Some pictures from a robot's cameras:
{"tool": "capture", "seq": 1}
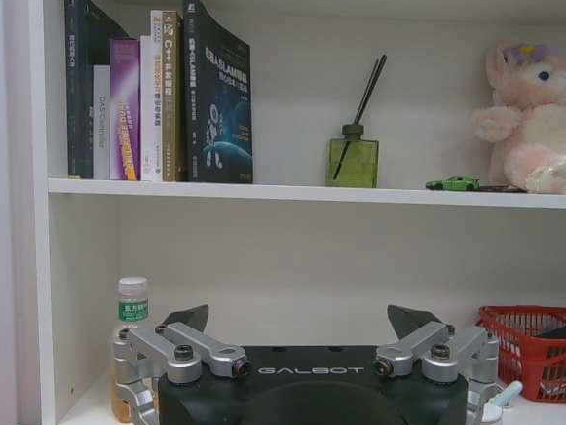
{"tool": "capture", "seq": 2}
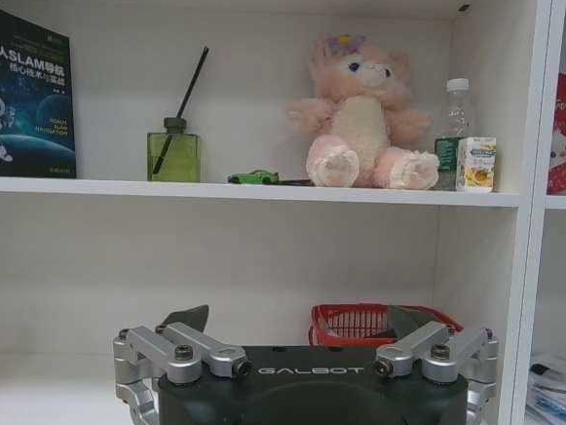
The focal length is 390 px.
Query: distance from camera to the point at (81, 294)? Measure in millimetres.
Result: 741 mm
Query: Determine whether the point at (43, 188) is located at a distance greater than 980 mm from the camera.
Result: nope
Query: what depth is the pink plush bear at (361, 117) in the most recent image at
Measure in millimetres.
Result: 627 mm
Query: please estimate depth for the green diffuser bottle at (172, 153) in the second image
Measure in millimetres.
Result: 695 mm
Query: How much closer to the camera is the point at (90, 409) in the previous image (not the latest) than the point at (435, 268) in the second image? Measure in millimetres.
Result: 205 mm
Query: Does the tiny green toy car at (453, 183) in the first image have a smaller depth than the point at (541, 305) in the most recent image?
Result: yep
